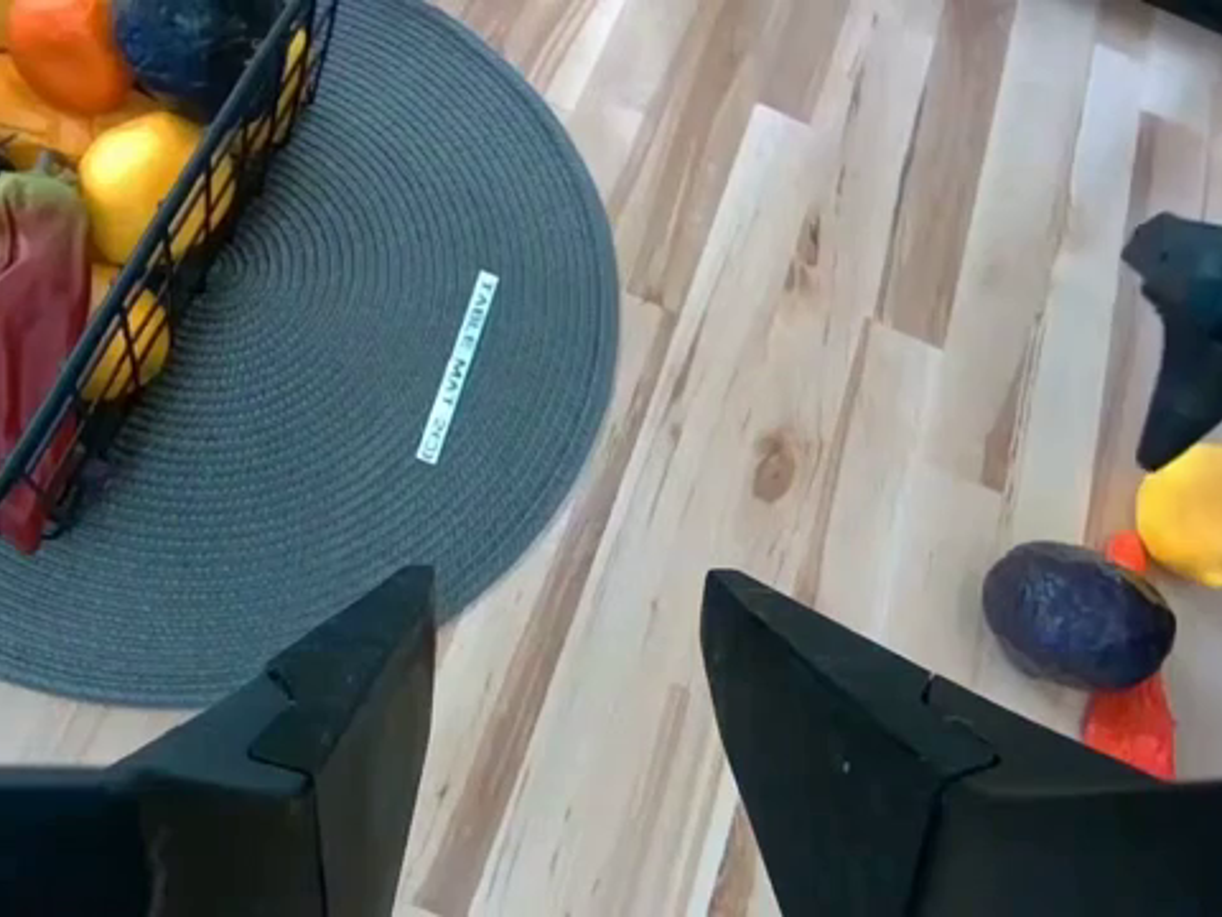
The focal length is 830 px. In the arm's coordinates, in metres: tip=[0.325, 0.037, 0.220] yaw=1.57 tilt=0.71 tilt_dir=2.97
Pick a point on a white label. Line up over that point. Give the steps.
White label: pixel (444, 408)
Going straight down, the gripper lands at: (455, 711)
Offset right in the picture ~ -0.009 m
Offset up in the picture ~ 0.126 m
Picture right, in the arm's axes = (cos(yaw), sin(yaw)) = (cos(1.57), sin(1.57)) = (0.001, 1.000)
Picture up, in the arm's axes = (-sin(yaw), cos(yaw)) = (-1.000, 0.001)
Move = offset right * picture right + offset up * picture up = -0.009 * (0.001, 1.000) + 0.126 * (-1.000, 0.001) = (-0.126, -0.009) m
Target = tip + move = (0.325, 0.037) + (-0.126, -0.009) = (0.199, 0.028) m
Distance to move = sqrt((-0.126)**2 + (-0.009)**2) = 0.126 m
Already lined up (within 0.02 m)? 0.126 >= 0.02, so no
